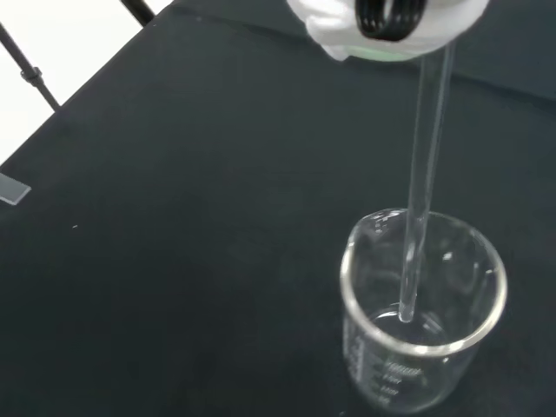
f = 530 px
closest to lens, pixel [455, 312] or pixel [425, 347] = pixel [425, 347]
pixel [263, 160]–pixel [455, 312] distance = 189 mm
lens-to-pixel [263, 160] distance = 402 mm
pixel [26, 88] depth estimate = 1148 mm
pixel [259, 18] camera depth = 507 mm
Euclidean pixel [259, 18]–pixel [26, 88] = 831 mm
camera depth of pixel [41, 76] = 1029 mm
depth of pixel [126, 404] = 304 mm
